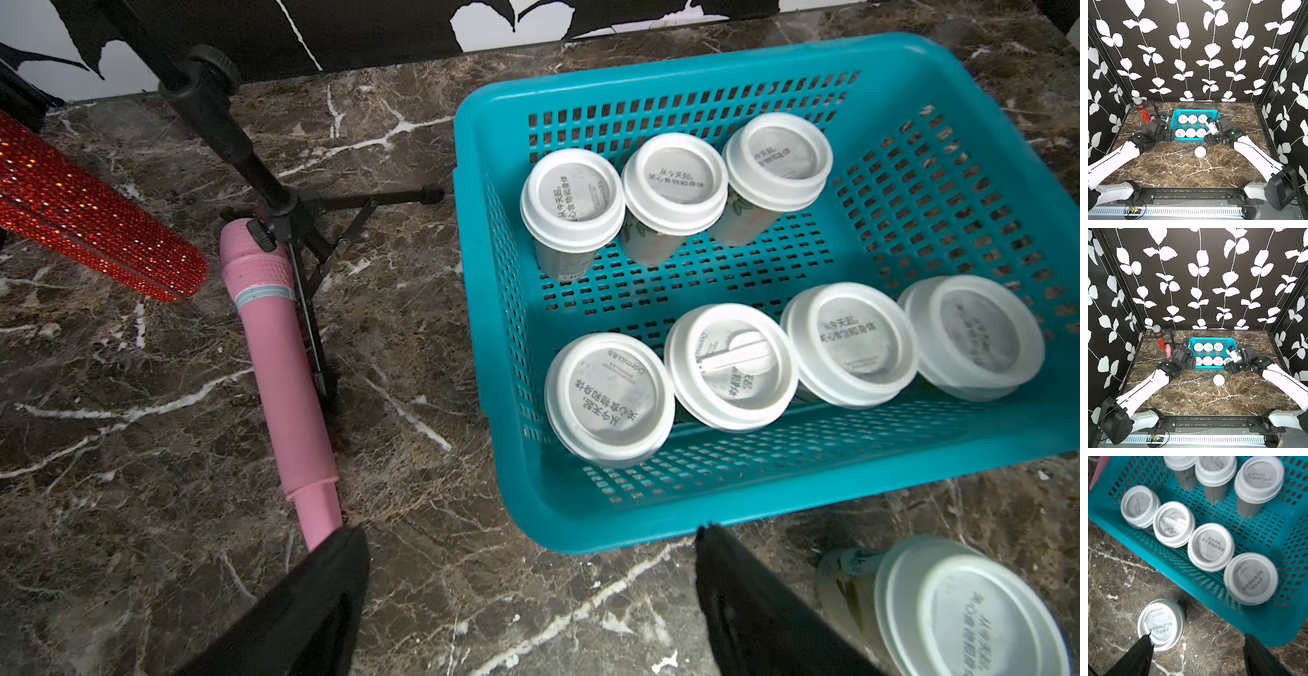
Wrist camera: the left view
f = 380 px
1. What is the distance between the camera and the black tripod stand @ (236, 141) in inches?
8.0 inches.
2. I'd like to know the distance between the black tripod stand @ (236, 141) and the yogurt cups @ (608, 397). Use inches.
9.4 inches.
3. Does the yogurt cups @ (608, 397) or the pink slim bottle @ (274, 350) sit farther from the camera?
The pink slim bottle.
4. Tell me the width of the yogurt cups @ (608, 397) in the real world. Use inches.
2.7 inches.
